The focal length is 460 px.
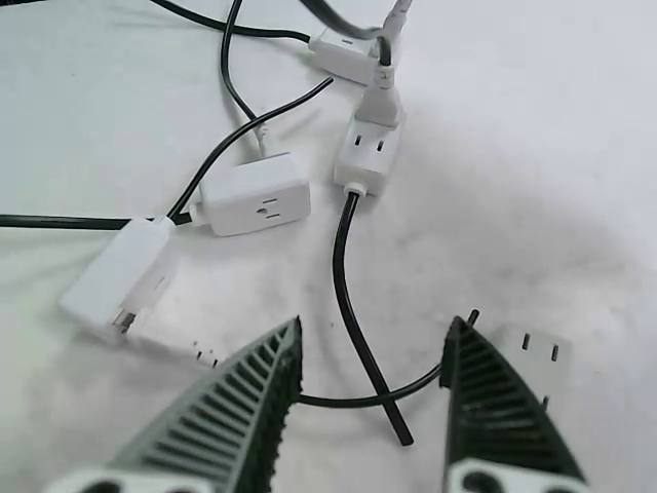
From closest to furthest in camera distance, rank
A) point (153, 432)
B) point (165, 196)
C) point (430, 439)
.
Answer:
1. point (153, 432)
2. point (430, 439)
3. point (165, 196)

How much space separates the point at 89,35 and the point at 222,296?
0.718 feet

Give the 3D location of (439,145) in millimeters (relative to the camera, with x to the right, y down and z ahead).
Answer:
(65, -59, 272)

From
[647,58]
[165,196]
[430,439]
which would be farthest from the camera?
[647,58]

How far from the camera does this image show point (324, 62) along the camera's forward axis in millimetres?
293

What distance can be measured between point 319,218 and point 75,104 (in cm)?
16.6

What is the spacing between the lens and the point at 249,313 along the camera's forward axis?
0.696ft

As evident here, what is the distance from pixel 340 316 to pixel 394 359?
0.101 feet

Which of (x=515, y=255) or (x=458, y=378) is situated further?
(x=515, y=255)

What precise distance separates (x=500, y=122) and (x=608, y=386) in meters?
0.16

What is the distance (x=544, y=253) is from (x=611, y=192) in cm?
6.3

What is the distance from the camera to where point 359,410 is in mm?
193

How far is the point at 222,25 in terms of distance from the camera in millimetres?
315

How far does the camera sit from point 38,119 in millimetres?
269

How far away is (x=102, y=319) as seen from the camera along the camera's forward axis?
0.18 m

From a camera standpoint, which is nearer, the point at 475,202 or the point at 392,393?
the point at 392,393

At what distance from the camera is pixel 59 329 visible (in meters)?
0.20

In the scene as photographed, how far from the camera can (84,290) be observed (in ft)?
0.60

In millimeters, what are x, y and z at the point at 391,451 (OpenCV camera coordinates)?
(25, 82, 185)

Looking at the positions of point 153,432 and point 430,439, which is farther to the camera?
point 430,439

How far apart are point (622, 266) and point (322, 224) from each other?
6.02 inches

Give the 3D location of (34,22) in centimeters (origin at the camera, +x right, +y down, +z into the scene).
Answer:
(-20.2, -15.4, 31.6)

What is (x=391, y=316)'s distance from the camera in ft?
0.70
